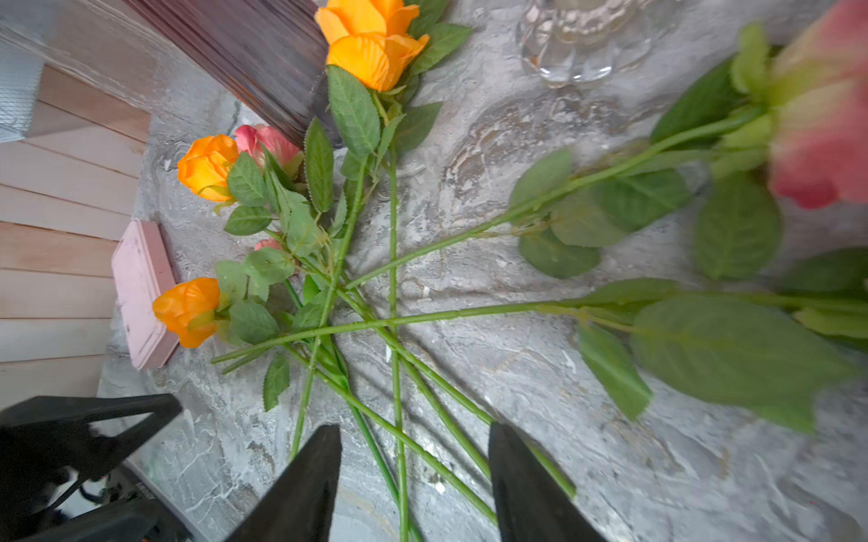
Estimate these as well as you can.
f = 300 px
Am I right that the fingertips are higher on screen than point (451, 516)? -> yes
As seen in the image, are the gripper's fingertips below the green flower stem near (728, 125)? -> yes
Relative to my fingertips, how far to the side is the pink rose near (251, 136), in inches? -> left: 6.4 inches
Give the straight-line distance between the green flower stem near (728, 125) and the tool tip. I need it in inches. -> about 7.4 inches
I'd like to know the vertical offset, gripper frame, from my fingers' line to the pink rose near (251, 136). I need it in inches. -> up: 2.5 inches
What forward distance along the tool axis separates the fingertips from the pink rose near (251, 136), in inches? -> about 9.8 inches
